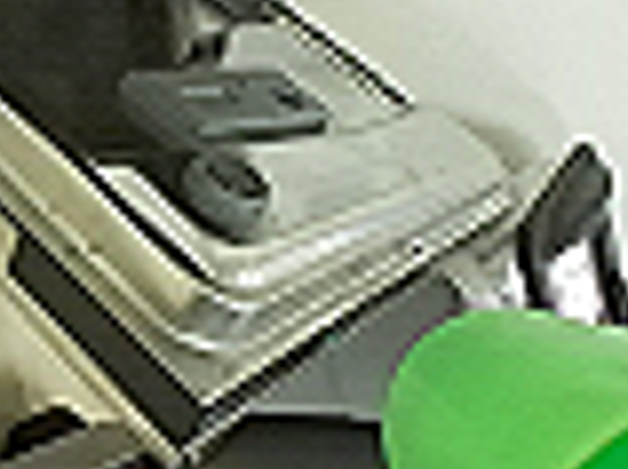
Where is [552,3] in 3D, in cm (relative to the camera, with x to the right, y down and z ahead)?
(43.3, -42.0, 132.4)

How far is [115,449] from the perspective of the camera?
800 millimetres

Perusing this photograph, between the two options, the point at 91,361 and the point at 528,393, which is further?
the point at 91,361

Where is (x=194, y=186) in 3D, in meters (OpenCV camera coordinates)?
(-0.071, -0.028, 0.429)

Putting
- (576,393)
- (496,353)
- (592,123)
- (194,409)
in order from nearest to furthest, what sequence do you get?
1. (576,393)
2. (496,353)
3. (194,409)
4. (592,123)

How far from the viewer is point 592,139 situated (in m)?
1.33

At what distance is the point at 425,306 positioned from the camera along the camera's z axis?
92.9 centimetres

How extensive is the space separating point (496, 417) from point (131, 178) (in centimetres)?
31.3

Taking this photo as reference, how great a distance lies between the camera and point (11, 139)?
41.8 centimetres

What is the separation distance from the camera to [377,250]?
0.55 metres

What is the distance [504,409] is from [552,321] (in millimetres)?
46

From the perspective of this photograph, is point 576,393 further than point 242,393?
No

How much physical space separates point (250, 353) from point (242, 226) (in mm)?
76

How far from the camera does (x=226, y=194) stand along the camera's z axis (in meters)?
0.43

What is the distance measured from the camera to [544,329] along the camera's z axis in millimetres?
185

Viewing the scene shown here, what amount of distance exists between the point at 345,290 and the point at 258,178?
4.19 inches

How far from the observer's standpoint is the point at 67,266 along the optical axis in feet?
1.26

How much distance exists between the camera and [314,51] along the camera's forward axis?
86.9cm

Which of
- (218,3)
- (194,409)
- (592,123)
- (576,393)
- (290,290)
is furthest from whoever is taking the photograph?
(592,123)

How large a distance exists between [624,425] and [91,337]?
30.6cm

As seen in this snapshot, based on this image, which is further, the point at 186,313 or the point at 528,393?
the point at 186,313

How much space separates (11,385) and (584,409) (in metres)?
0.97

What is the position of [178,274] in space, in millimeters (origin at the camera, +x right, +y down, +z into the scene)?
(-70, 21, 372)
